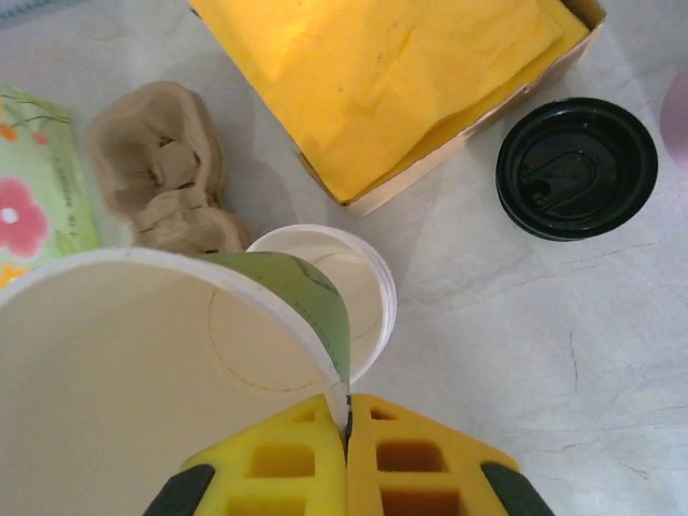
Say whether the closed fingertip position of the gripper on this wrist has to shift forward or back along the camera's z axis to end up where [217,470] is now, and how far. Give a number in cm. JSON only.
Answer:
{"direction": "back", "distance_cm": 3.1}

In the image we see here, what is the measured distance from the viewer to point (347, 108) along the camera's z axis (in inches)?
12.64

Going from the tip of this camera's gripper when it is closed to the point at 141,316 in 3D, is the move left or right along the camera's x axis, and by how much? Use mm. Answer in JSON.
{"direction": "left", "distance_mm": 59}

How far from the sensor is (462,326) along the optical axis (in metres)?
0.334

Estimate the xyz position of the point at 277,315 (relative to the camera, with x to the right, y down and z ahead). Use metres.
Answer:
(-0.011, 0.010, 0.074)

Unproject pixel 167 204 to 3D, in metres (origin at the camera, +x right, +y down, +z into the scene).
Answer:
(-0.132, -0.042, 0.324)

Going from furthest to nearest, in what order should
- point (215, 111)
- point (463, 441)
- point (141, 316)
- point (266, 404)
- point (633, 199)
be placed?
point (215, 111) → point (633, 199) → point (266, 404) → point (141, 316) → point (463, 441)

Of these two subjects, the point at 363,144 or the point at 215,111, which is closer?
the point at 363,144

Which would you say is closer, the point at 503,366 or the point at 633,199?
the point at 633,199

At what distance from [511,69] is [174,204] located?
263 millimetres

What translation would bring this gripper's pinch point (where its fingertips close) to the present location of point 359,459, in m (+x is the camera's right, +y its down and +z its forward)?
(0.002, -0.005, -0.029)

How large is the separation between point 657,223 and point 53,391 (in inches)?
14.37

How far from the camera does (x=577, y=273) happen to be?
314 mm

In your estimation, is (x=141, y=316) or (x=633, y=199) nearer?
(x=141, y=316)

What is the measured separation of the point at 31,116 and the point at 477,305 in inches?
16.56

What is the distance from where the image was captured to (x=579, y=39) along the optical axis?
0.902 ft

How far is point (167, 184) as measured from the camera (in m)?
0.372

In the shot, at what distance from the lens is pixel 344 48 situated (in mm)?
319

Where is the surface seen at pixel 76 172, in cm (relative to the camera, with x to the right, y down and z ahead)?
(-25.5, -8.5, 40.7)

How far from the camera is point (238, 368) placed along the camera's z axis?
0.154 metres

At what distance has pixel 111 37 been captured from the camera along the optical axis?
415mm

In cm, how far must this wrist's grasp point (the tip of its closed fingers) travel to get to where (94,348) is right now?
7.0

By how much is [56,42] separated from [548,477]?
1.990 ft

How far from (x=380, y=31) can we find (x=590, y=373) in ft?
0.980

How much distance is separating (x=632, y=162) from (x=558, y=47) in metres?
0.092

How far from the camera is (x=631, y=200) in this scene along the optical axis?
0.257 metres

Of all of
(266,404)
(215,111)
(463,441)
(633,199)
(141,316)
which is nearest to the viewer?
(463,441)
